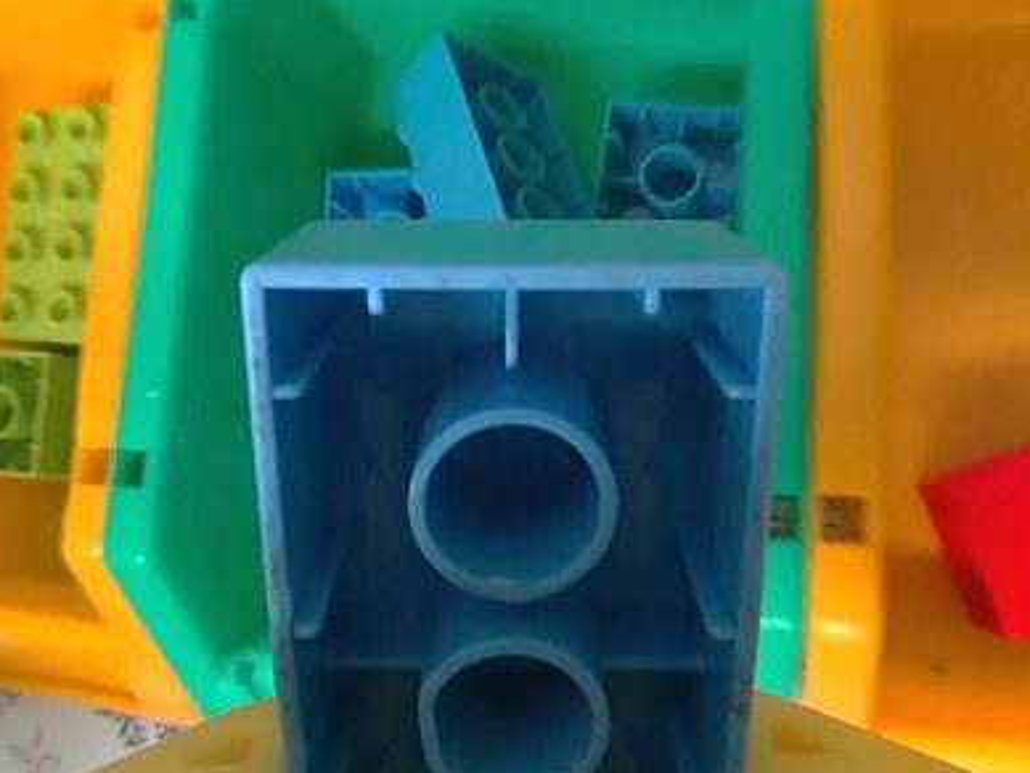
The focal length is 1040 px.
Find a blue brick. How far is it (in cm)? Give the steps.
Location: (512, 416)
Endpoints: (271, 606), (758, 606)
Size in pixels = 758 - 271 = 487 px
Real size ≈ 3.2 cm
Distance = focal length * real size / size in pixels = 1040 * 3.2 / 487 = 6.8 cm
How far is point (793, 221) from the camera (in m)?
0.161
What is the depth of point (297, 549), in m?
0.070
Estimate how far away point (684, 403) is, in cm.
7.7
